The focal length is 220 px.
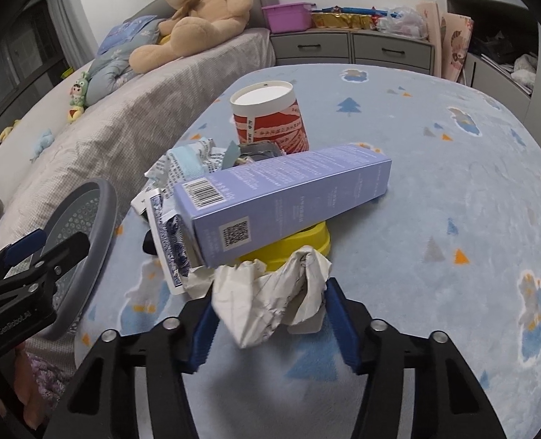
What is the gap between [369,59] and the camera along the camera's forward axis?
0.89 m

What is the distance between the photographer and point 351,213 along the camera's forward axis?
169 millimetres

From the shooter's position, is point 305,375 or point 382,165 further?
point 382,165

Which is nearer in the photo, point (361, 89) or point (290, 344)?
point (290, 344)

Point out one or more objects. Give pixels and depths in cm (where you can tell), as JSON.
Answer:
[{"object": "yellow lid", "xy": [296, 244]}, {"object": "crumpled paper ball", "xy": [271, 302], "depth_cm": 8.8}, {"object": "long purple box", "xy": [285, 197], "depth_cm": 10.9}, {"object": "red-and-white cup", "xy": [271, 121], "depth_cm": 15.7}, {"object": "blue blanket-covered table", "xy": [455, 164], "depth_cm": 17.4}]

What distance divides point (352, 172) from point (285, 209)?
53mm

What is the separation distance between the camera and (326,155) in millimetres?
148

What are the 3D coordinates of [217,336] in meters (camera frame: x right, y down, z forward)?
(-0.036, 0.079, 0.133)

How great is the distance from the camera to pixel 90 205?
1.009ft

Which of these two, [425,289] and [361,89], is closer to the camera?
[425,289]

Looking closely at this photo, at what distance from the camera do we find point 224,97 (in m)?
0.38

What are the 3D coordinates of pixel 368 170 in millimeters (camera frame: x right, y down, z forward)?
(67, -34, 139)

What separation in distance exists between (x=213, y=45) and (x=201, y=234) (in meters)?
1.01

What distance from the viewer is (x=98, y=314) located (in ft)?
0.52

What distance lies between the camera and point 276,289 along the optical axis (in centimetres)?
9.1

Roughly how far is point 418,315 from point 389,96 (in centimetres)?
32.5

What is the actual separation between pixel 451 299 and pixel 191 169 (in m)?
0.20

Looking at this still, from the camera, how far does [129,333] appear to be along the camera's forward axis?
143 mm
